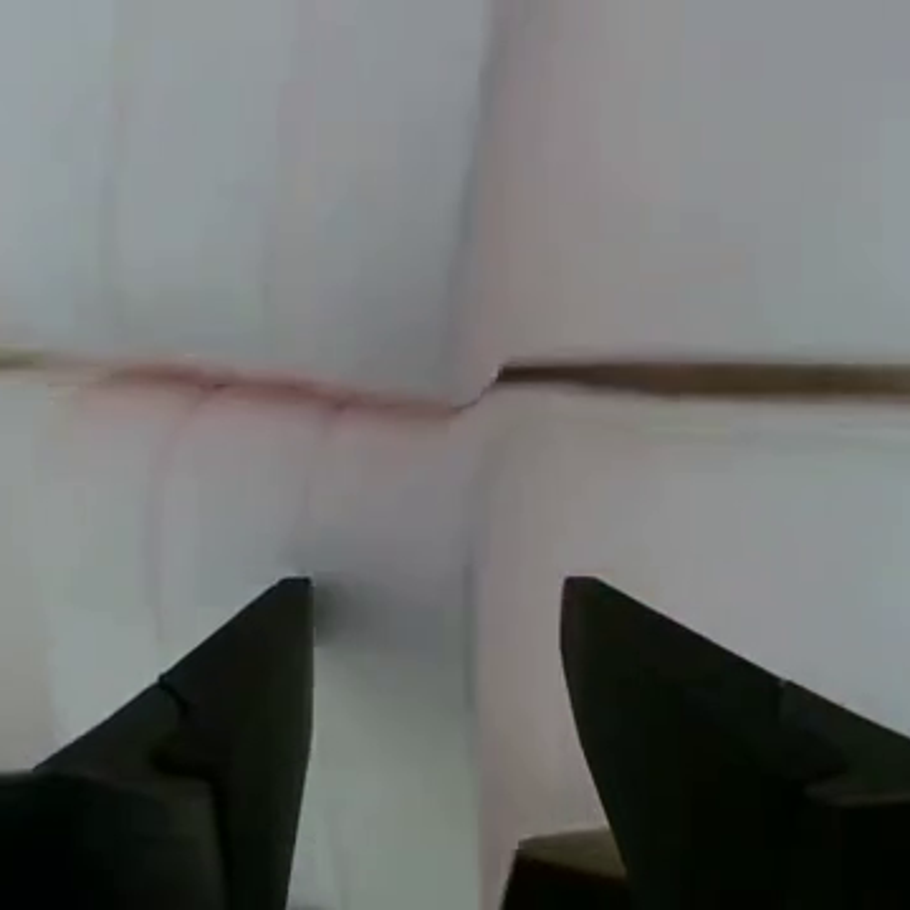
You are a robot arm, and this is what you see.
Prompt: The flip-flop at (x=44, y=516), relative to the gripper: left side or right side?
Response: left

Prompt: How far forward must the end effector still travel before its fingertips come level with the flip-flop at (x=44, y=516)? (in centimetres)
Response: 3.8

